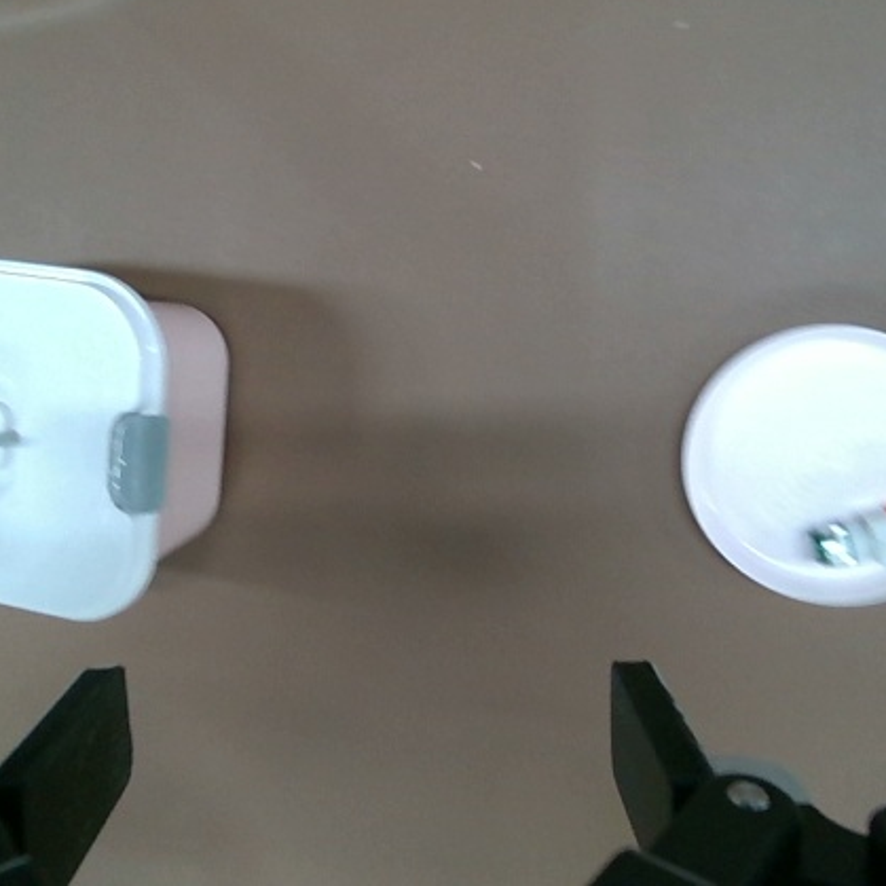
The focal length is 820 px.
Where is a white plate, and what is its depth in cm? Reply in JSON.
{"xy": [829, 421], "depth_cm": 54.5}
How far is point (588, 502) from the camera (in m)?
0.601
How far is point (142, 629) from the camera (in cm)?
72.4
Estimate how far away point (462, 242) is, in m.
0.613
